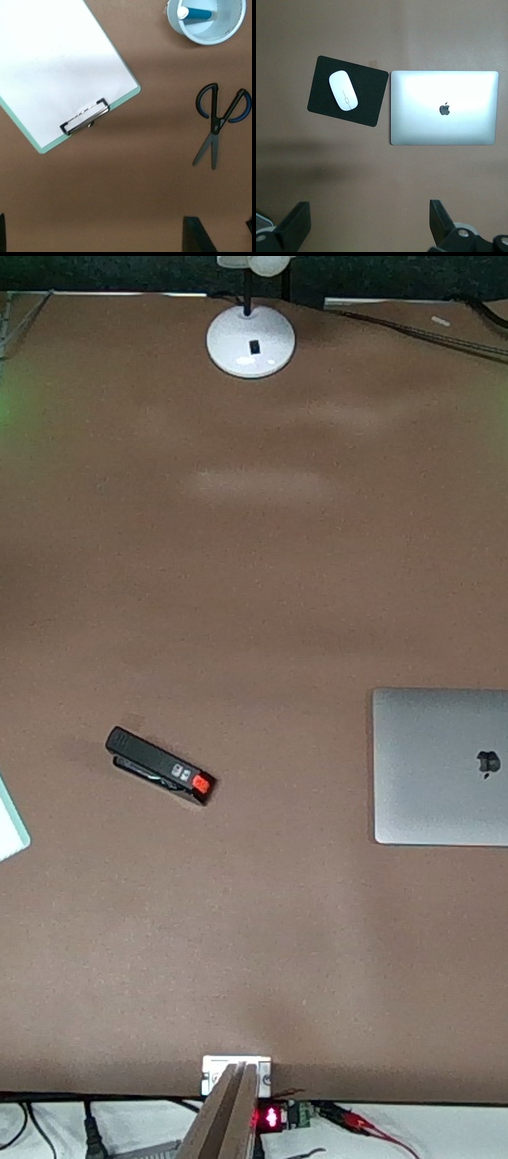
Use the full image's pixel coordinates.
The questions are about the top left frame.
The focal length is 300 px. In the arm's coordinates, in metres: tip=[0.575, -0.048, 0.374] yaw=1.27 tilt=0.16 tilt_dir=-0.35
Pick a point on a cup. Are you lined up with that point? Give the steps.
Cup: at (232, 30)
Where the gripper would land: (109, 89)
Offset right in the image ≈ 0.167 m
Offset up in the image ≈ 0.097 m
Image right, in the arm's axes = (cos(yaw), sin(yaw)) = (cos(1.27), sin(1.27)) = (0.296, 0.955)
Image up, in the arm's axes = (-sin(yaw), cos(yaw)) = (-0.955, 0.296)
Move = offset right * image right + offset up * image up = 0.167 * (0.296, 0.955) + 0.097 * (-0.955, 0.296) = (-0.043, 0.188) m
New position = tip + move = (0.575, -0.048) + (-0.043, 0.188) = (0.532, 0.140) m
Length of the move = sqrt((-0.043)^2 + 0.188^2) = 0.193 m
Lined up (within 0.02 m)? 0.193 >= 0.02, so no
